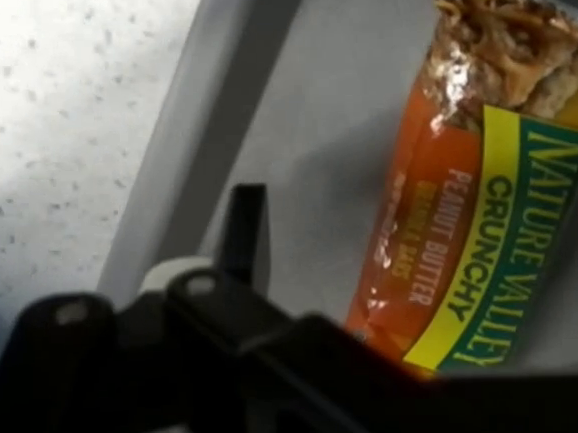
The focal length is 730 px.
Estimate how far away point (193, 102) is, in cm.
17.4
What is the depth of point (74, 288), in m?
0.214
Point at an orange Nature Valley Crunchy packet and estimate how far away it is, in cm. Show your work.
Pixel: (527, 63)
Opposite edges: (393, 156), (572, 200)
Span in the image = √((572 − 393)² + (200 − 156)²) = 184 px
Real span ≈ 4.1 cm
Depth = focal length × real span / span in the image = 730 × 4.1 / 184 = 16.3 cm
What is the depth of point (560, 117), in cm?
15.5
